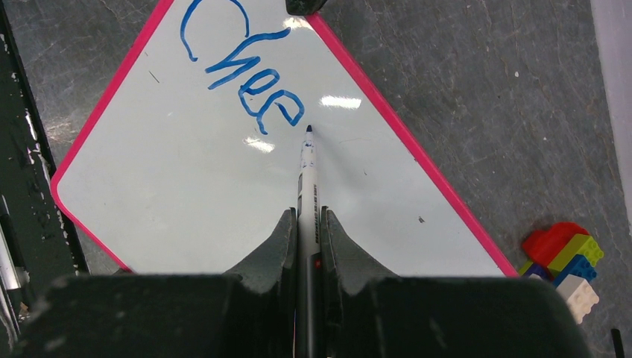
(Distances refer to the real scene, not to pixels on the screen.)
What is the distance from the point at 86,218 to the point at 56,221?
5.6 centimetres

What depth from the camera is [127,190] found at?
0.809 ft

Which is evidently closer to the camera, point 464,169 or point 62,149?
point 62,149

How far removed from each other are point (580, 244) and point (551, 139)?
144 millimetres

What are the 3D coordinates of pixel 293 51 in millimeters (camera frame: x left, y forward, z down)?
(11, 164, -66)

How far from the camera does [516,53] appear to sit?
0.428 m

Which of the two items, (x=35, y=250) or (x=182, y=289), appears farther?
(x=35, y=250)

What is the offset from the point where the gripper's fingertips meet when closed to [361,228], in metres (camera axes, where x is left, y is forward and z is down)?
(-0.030, 0.051, 0.013)

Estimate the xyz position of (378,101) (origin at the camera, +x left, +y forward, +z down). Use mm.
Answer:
(-33, 165, -40)

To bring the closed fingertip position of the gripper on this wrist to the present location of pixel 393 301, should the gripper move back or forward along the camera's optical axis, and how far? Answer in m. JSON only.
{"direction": "back", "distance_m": 0.115}

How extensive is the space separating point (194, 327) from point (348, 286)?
40 millimetres

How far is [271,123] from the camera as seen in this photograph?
0.609 feet

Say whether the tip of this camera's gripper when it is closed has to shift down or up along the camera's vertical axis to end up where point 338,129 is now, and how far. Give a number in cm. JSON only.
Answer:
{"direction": "up", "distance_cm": 4.4}

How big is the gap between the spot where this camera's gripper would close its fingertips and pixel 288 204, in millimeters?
60

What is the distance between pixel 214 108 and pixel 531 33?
457 millimetres

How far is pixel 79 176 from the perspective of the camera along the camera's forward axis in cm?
25.6

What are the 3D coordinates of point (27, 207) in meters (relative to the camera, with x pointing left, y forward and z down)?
(0.270, 0.301, 0.026)

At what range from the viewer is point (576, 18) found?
0.451m

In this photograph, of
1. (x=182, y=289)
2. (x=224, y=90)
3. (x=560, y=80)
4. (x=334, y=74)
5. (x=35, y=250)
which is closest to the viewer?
(x=182, y=289)

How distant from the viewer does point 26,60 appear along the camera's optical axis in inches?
11.75

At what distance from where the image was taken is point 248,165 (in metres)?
0.202

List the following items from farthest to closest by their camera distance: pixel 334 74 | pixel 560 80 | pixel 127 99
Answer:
pixel 560 80
pixel 127 99
pixel 334 74

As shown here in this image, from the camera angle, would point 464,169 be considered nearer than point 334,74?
No

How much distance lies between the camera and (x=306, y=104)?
6.89 inches

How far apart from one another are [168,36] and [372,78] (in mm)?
252

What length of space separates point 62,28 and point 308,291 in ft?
1.181

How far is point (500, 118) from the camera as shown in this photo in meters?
0.424
